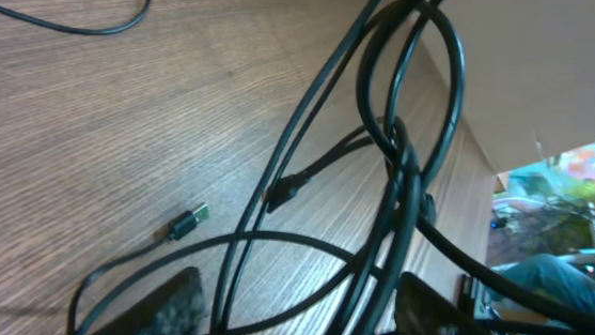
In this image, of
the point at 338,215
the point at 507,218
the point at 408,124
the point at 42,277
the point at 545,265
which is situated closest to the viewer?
the point at 42,277

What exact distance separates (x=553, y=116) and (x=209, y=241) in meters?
0.740

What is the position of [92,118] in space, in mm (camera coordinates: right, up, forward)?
(-129, 31, 219)

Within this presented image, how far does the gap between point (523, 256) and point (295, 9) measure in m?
2.371

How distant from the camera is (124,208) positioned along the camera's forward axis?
215mm

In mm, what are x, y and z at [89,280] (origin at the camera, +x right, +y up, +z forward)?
(-113, -62, 190)

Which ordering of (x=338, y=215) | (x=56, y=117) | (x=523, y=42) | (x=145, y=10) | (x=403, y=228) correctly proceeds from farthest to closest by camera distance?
(x=523, y=42)
(x=338, y=215)
(x=145, y=10)
(x=56, y=117)
(x=403, y=228)

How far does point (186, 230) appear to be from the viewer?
234 millimetres

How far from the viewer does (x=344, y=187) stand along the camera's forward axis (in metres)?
0.377

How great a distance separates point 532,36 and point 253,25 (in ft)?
1.892

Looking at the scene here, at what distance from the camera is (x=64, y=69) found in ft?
0.713

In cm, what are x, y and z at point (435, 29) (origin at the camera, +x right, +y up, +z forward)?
(29.5, 29.5, 72.9)

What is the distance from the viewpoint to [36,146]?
194mm

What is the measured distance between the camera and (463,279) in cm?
49.8

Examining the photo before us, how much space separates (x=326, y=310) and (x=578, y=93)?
2.197 ft

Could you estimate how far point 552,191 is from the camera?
2099mm

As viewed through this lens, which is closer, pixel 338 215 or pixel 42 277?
pixel 42 277

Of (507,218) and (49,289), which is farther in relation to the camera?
(507,218)

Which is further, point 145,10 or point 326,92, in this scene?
point 326,92

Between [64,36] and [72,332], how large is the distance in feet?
0.584

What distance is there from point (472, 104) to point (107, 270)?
2.517ft

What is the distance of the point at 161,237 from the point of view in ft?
0.737

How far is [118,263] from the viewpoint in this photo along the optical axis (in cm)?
20.2
